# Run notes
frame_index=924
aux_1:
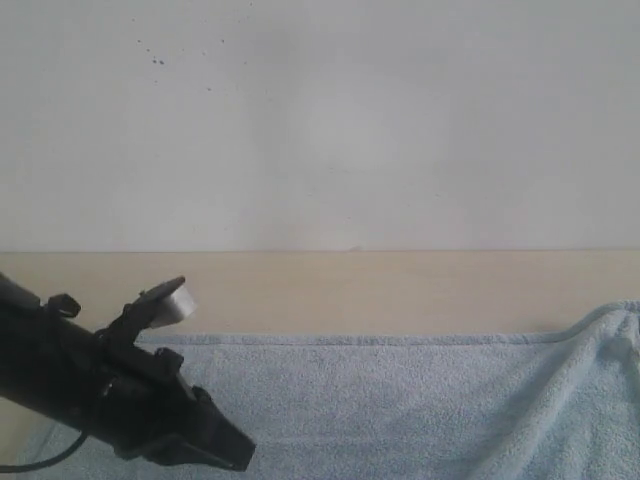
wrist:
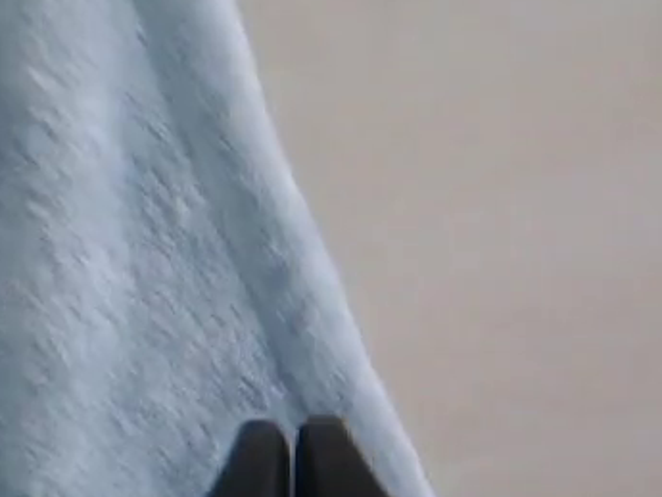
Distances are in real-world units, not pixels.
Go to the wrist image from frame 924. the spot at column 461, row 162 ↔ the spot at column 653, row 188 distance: 2 inches
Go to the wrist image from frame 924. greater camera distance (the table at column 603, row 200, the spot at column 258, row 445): the table at column 603, row 200
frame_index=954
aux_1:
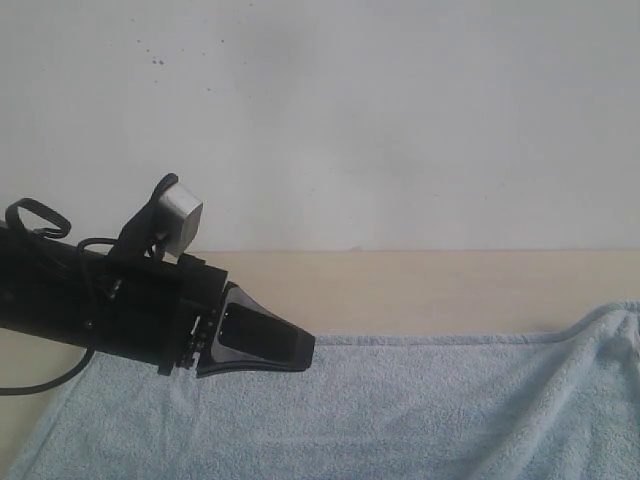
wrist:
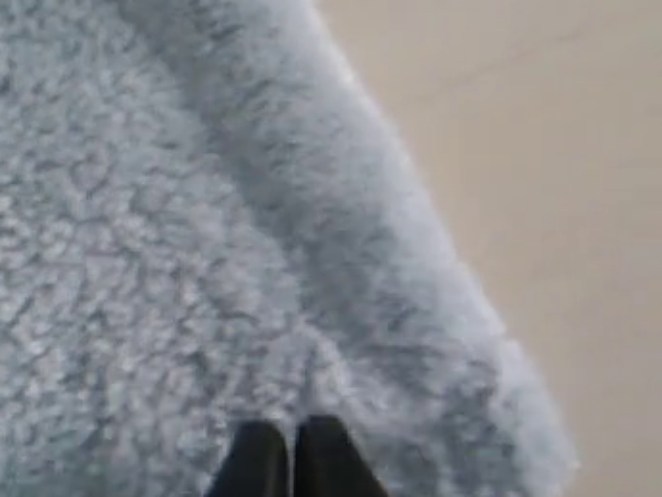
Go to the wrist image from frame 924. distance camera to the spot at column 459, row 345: 9 inches
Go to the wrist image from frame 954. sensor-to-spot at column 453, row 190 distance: 5 inches
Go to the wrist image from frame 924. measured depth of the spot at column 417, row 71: 9 inches
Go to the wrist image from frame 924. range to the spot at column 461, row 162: 9 inches
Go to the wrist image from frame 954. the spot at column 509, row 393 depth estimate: 5 inches
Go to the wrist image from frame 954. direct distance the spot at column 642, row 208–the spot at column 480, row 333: 1 inch
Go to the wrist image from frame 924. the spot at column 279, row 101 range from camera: 9 inches
